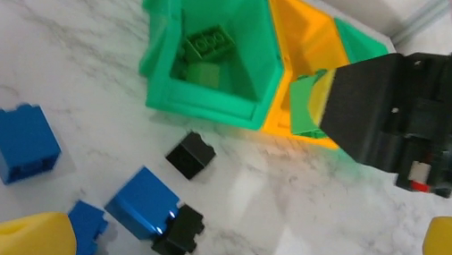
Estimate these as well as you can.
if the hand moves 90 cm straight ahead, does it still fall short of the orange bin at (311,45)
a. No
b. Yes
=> a.
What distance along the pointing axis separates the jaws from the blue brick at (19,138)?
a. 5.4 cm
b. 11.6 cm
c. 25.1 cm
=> b.
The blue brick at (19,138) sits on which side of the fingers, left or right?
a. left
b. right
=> a.
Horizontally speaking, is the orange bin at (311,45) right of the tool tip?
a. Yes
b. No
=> a.
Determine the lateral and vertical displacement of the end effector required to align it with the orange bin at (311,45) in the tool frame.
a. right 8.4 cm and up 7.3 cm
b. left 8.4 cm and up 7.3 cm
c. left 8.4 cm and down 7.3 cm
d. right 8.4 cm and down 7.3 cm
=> d.
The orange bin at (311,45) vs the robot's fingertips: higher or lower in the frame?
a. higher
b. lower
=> a.
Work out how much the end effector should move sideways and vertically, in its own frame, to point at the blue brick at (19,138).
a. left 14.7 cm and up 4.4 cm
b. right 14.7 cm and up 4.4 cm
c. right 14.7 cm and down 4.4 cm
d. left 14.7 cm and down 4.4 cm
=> d.
